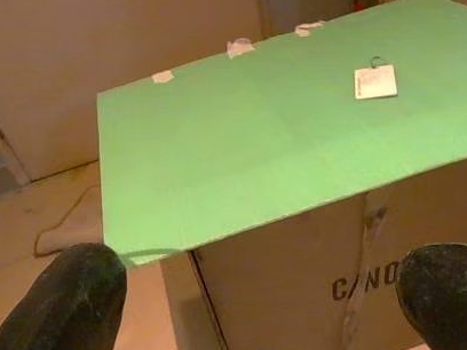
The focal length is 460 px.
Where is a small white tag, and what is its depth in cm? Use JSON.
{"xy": [373, 80], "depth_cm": 60.5}
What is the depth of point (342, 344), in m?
0.81
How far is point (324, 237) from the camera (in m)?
0.60
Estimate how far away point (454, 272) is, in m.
0.09
